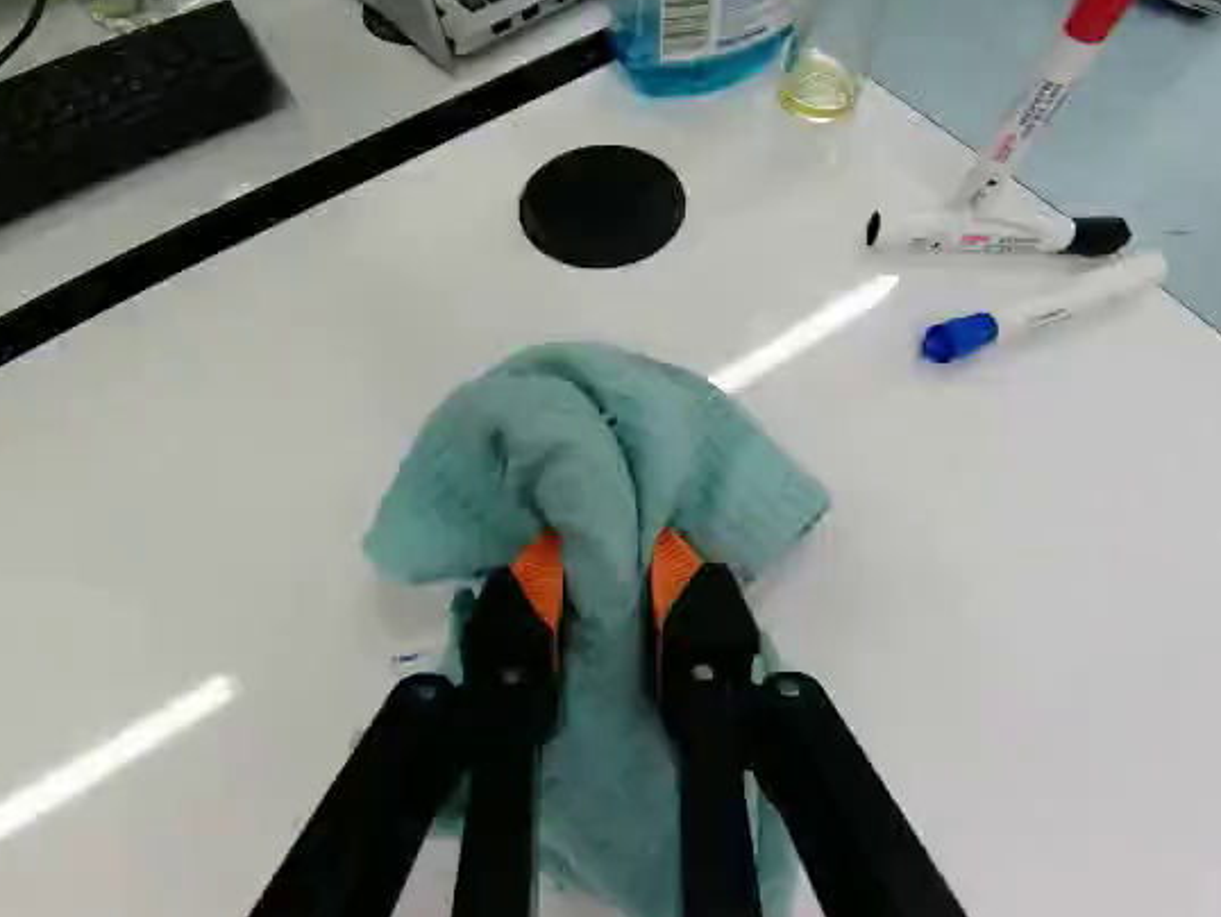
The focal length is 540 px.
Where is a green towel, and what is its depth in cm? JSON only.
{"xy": [604, 446], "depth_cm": 13.8}
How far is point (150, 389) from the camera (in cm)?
25.7
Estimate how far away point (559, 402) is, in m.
0.143
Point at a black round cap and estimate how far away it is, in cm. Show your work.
Location: (604, 207)
Endpoints: (520, 206), (684, 206)
Size in pixels = 684 - 520 = 164 px
Physical size ≈ 8.8 cm
Depth = focal length × physical size / size in pixels = 540 × 8.8 / 164 = 29.0 cm
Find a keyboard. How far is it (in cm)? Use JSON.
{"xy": [78, 128], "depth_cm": 28.9}
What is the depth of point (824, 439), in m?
0.234
